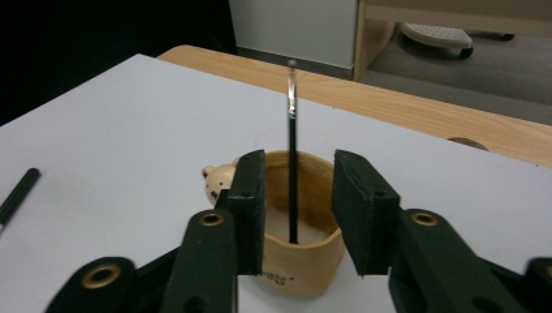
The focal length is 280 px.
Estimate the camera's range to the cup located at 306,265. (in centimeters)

15.7 cm

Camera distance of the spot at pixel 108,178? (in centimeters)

30.4 cm

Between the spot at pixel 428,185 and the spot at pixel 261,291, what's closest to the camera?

the spot at pixel 261,291

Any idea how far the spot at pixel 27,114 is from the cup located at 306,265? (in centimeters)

47.8 cm

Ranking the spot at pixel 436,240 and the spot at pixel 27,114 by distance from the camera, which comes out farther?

the spot at pixel 27,114

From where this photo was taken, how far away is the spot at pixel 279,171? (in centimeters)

20.2 cm

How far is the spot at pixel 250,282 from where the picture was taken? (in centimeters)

21.0 cm

